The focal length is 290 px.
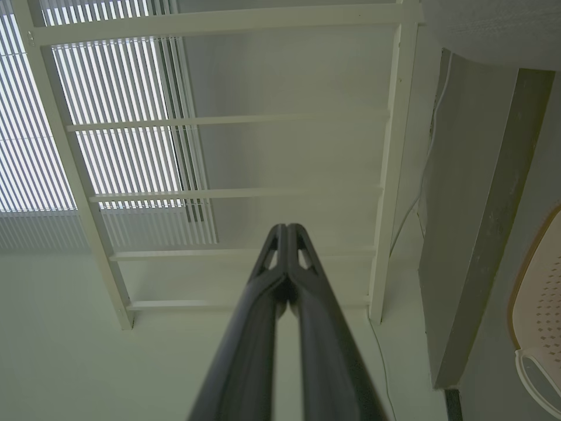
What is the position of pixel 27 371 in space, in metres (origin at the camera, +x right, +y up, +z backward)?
(-0.890, -0.567, -0.949)

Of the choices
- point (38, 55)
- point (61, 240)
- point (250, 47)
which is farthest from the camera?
point (61, 240)

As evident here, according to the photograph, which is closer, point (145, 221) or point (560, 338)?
point (560, 338)

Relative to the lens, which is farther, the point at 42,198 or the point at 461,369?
the point at 42,198

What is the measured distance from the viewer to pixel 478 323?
766 millimetres

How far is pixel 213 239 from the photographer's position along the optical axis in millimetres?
1073

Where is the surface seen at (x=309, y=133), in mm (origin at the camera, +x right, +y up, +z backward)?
(103, 268, -985)

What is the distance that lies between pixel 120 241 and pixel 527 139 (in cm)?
123.1

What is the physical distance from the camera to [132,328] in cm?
99.9

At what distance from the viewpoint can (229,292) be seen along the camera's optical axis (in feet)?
3.318

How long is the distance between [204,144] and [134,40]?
39.2 centimetres

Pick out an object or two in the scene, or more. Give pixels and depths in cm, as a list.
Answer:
- basket (547, 293): 45.1 cm

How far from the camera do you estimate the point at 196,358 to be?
3.095 ft

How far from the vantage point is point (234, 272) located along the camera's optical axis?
1038 millimetres

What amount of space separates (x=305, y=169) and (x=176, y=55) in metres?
0.539

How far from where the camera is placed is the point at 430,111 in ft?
2.996

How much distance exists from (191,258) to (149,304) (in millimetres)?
263

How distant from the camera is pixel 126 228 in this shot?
3.438 ft
